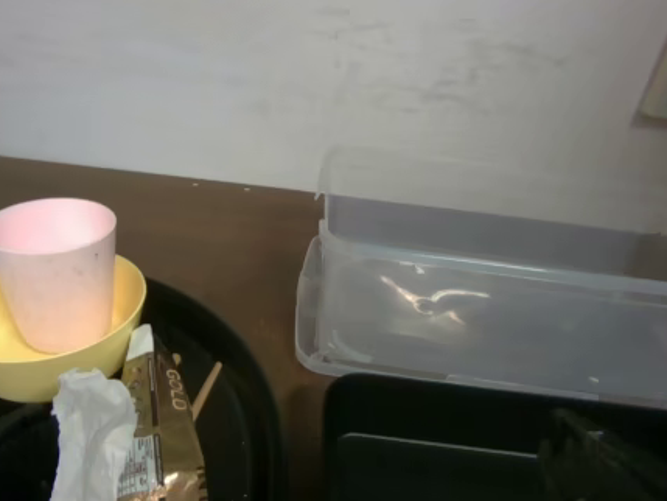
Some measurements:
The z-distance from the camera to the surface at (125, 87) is 569 millimeters.
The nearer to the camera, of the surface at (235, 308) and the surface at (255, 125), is the surface at (235, 308).
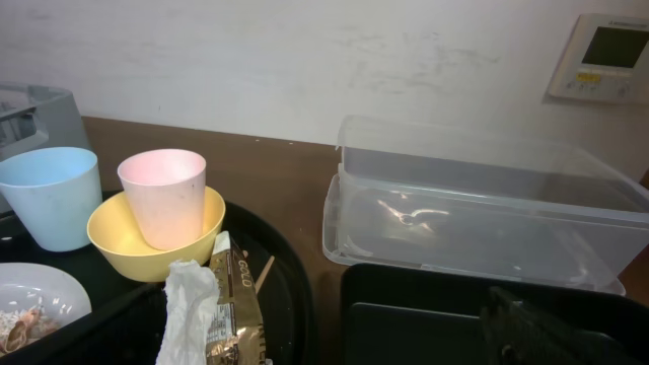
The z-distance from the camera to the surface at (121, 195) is 329 millimeters.
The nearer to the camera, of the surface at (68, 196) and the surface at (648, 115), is the surface at (68, 196).
